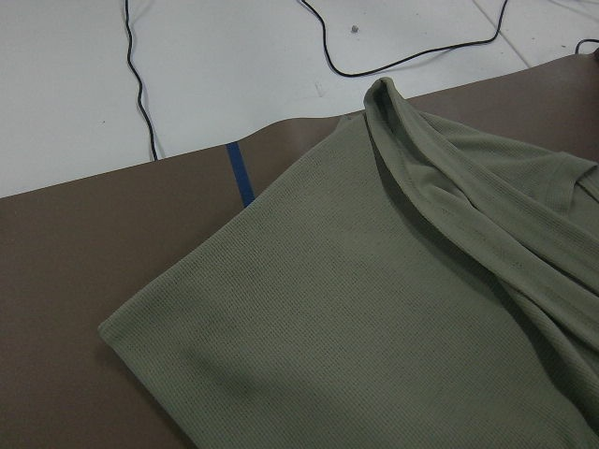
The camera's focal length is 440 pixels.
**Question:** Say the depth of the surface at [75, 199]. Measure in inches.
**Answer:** 13.7 inches.

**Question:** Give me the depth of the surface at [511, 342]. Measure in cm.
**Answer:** 28.8 centimetres.

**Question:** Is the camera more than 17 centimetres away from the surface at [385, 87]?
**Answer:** Yes.

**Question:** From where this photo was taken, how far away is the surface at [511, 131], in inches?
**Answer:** 14.9 inches.

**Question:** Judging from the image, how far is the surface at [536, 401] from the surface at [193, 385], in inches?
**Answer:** 8.5 inches.

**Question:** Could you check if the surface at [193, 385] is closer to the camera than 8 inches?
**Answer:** No.

